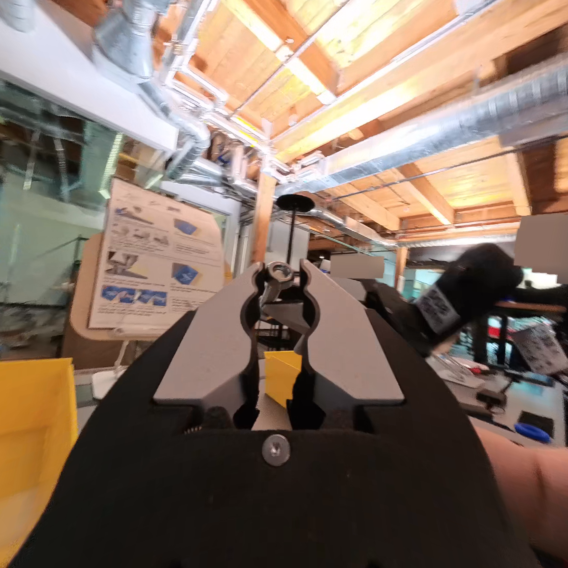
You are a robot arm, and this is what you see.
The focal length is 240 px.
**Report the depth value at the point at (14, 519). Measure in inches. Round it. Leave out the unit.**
9

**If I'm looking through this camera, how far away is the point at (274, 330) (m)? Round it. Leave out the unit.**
4.65

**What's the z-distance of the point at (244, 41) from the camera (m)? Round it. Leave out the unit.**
2.42

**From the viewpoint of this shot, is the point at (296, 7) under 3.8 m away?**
yes

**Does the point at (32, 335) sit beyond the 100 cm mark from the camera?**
yes

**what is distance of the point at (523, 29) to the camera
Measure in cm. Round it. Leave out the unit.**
157

